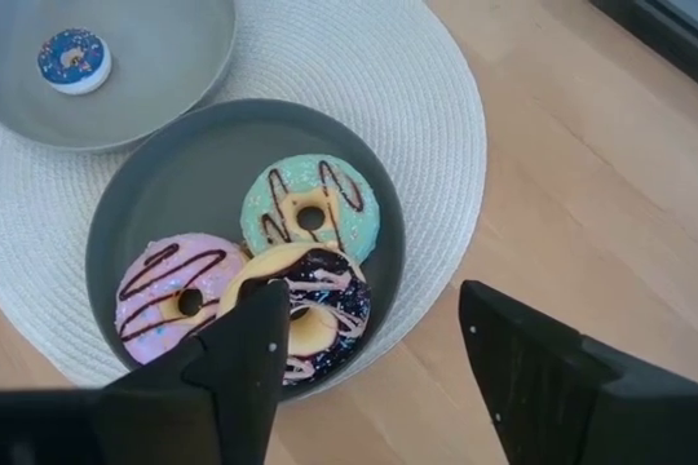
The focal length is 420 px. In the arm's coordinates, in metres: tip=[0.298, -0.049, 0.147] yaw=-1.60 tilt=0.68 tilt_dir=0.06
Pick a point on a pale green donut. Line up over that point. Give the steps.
Pale green donut: pixel (310, 212)
Where the gripper would land: (378, 344)
Error right in the image ≈ -0.039 m
Error up in the image ≈ 0.076 m
Image right, in the arm's axes = (cos(yaw), sin(yaw)) = (cos(-1.60), sin(-1.60)) = (-0.029, -1.000)
Image up, in the arm's axes = (-sin(yaw), cos(yaw)) = (1.000, -0.029)
Move = error right × image right + error up × image up = -0.039 × (-0.029, -1.000) + 0.076 × (1.000, -0.029) = (0.077, 0.037) m
Target = tip + move = (0.298, -0.049) + (0.077, 0.037) = (0.375, -0.012) m
Length of the move = √(0.077² + 0.037²) = 0.085 m
Lined up to begin with (within 0.02 m)? 0.085 ≥ 0.02, so no
